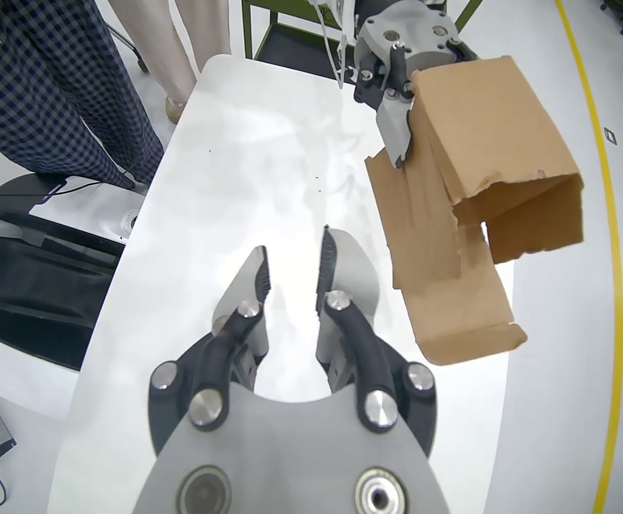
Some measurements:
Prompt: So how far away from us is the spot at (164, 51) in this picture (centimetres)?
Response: 63.6

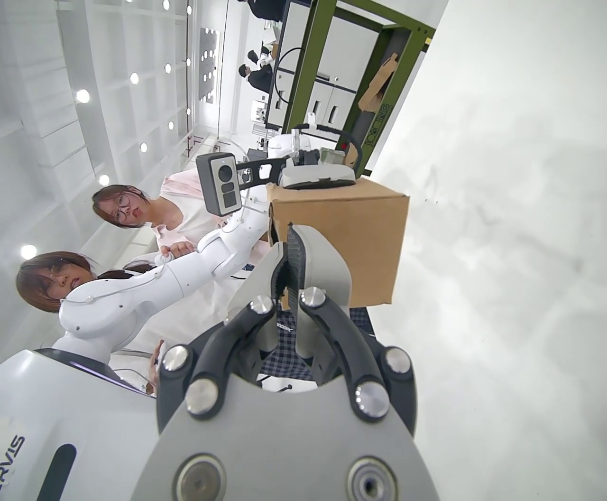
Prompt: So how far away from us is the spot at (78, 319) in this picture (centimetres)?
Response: 37.3

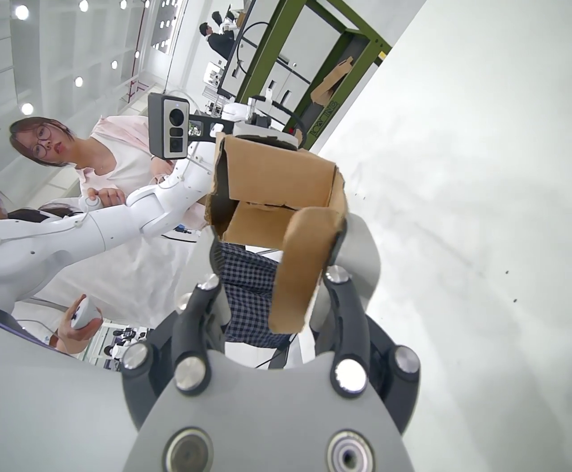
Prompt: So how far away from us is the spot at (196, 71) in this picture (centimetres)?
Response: 439.5

